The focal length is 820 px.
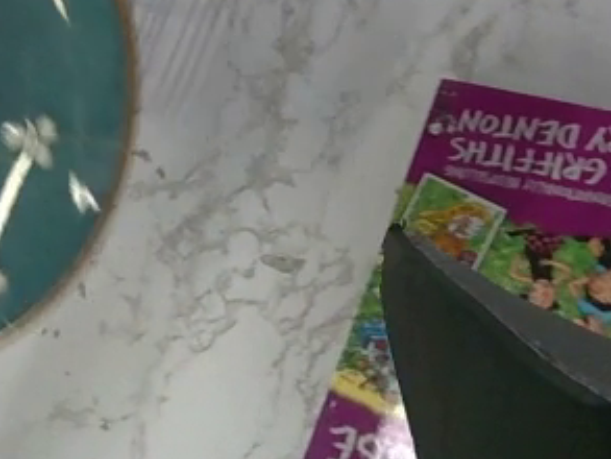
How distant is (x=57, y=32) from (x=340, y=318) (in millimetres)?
221

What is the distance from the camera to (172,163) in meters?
0.478

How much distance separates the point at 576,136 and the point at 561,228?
3.6 centimetres

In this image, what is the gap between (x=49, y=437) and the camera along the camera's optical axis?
0.493 m

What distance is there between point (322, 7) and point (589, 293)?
0.208 metres

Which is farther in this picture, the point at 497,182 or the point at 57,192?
the point at 497,182

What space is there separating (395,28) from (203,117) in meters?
0.126

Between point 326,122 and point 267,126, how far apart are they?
0.037 meters

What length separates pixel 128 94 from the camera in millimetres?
227

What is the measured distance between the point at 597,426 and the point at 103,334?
0.433m

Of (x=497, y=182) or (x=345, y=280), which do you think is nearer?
(x=497, y=182)

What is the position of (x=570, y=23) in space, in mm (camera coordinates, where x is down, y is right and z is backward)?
(-90, 114, -365)

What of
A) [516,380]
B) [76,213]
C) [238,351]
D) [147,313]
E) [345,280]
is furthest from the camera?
[147,313]

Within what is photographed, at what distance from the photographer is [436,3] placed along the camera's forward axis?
0.401 meters

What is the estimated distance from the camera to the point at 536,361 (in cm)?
9.2

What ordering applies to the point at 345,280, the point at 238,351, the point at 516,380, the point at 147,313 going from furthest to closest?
the point at 147,313
the point at 238,351
the point at 345,280
the point at 516,380

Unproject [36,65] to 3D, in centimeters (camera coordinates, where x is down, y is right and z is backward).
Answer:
(-4.8, -7.9, -22.8)

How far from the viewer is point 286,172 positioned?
1.419 ft

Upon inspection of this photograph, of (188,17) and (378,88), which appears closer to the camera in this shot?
(378,88)

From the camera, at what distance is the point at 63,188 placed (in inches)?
9.44

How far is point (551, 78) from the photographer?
36.5cm

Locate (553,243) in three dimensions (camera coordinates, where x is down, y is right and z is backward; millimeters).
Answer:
(4, 93, -329)

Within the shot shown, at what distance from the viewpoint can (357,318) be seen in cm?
36.4
